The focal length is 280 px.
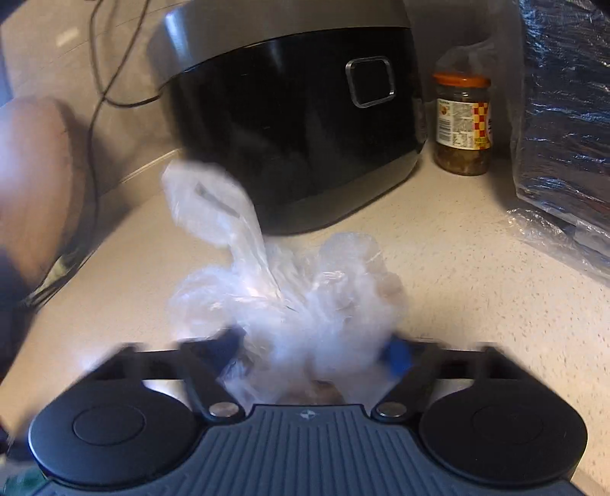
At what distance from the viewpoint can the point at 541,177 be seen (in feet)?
0.509

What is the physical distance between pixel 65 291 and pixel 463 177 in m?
0.512

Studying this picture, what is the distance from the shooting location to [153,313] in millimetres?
209

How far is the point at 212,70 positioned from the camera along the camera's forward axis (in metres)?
0.166

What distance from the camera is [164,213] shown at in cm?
36.2

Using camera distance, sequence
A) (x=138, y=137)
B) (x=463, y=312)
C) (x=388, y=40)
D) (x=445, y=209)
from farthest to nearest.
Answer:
1. (x=138, y=137)
2. (x=445, y=209)
3. (x=388, y=40)
4. (x=463, y=312)

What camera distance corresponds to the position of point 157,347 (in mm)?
179

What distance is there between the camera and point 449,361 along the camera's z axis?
7.5cm

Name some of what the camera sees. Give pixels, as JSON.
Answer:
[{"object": "clear plastic bag", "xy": [294, 301]}]

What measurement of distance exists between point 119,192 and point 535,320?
0.597 metres

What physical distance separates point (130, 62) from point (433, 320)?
0.571 m

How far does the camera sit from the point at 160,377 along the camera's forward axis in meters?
0.071

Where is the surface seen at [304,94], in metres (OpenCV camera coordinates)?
(-0.003, -0.116, 0.176)

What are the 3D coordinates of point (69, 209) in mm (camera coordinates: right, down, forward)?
(-340, -71, 292)

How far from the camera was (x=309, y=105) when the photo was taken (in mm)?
182

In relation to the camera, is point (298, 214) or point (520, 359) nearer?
point (520, 359)

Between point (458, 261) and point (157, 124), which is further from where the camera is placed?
point (157, 124)

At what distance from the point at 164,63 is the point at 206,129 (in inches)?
3.40
